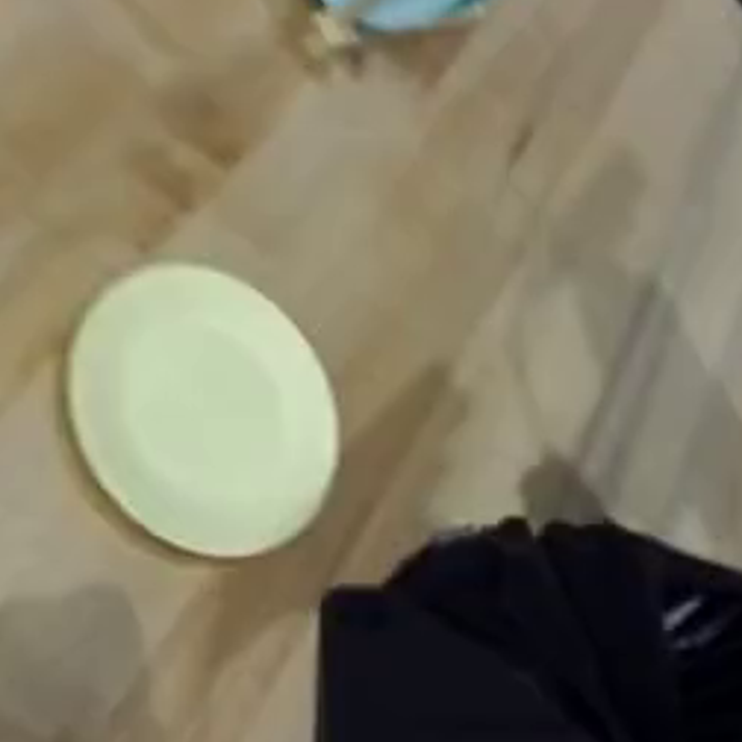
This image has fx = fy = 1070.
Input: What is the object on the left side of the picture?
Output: It is a round, pale plate.
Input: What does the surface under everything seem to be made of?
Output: It looks like wood, or a wood-effect material.
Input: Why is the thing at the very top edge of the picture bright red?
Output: It isn't red; it's light blue.
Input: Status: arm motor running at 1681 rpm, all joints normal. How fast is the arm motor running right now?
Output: 1681 rpm
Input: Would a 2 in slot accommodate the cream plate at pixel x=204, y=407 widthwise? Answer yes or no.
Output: No
